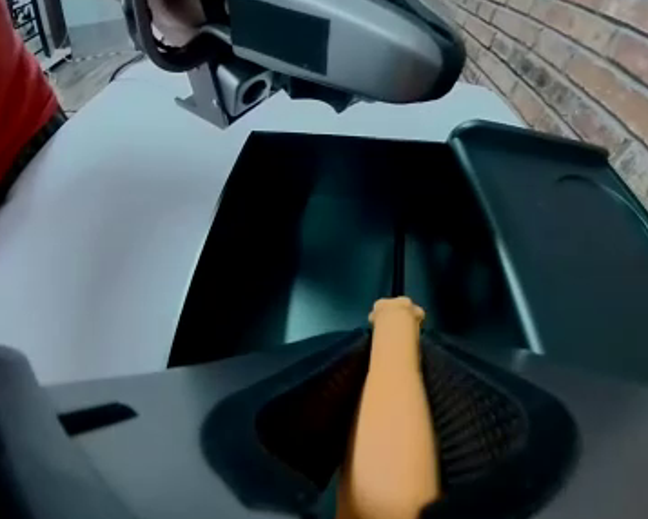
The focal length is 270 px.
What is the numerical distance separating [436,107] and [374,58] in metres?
0.323

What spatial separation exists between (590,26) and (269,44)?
49.4 centimetres

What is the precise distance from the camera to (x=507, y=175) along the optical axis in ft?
0.405

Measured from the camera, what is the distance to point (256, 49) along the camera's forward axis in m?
0.080

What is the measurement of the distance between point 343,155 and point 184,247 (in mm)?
141

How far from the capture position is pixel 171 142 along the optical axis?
277 mm

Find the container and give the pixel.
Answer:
(329, 251)

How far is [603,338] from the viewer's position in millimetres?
76

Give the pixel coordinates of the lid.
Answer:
(581, 260)

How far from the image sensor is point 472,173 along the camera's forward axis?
0.124m

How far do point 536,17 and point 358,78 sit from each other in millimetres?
599

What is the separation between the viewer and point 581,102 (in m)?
0.244

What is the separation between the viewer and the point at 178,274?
199 mm

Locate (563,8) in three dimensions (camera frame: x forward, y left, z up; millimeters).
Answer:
(217, -388, 416)

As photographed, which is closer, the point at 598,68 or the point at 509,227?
the point at 509,227

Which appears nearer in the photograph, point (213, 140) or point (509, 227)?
point (509, 227)

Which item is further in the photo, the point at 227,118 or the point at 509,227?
the point at 227,118

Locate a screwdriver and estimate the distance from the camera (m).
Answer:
(387, 432), 0.090 m

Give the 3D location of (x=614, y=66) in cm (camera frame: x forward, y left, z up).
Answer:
(16.9, -37.5, 24.2)

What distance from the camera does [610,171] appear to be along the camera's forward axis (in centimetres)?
12.5
